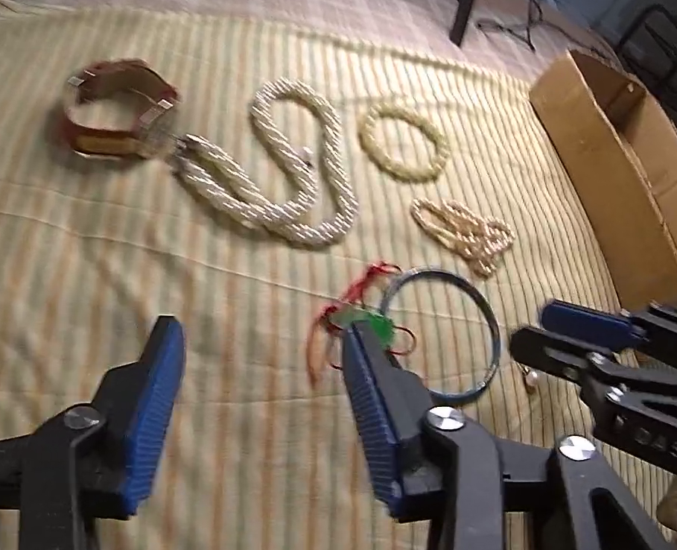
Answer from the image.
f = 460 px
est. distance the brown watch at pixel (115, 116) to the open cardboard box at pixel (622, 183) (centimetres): 33
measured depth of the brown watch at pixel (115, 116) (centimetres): 20
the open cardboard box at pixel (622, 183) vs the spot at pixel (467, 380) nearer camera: spot at pixel (467, 380)
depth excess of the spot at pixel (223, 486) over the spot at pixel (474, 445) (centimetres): 8
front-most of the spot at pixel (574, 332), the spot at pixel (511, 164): spot at pixel (574, 332)
